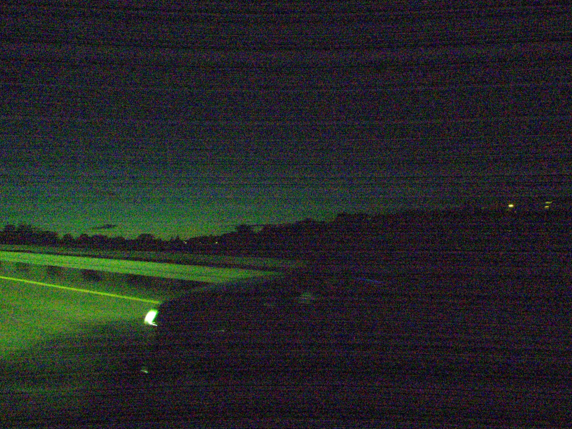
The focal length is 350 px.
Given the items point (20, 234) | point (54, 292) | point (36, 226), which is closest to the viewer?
point (54, 292)

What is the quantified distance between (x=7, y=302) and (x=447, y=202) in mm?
8263

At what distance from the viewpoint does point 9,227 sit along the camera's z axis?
212ft

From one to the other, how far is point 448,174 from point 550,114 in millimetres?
3641

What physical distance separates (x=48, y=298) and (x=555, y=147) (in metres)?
8.51

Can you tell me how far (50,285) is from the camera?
8.70 metres

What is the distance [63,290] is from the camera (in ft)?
26.3

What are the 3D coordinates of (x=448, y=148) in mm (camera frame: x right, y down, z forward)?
(2391, -936, 5237)

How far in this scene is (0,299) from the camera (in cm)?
696

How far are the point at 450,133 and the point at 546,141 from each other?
378 centimetres

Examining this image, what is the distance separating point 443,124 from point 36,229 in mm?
81115

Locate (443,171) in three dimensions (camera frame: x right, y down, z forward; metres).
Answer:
(2.29, -0.61, 5.18)

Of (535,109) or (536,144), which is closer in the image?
(535,109)

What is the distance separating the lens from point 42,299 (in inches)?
278

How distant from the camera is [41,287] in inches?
330

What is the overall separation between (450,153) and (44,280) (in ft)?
33.6

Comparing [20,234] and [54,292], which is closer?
[54,292]

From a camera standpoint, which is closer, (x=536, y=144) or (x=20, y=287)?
(x=536, y=144)

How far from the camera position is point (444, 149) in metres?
5.06

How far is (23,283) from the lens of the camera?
9009mm

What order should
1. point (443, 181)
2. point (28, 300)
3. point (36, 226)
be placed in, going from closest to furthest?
point (443, 181) < point (28, 300) < point (36, 226)

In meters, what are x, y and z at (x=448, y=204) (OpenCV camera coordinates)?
(2.41, -0.14, 5.26)

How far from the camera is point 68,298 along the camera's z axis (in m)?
7.14
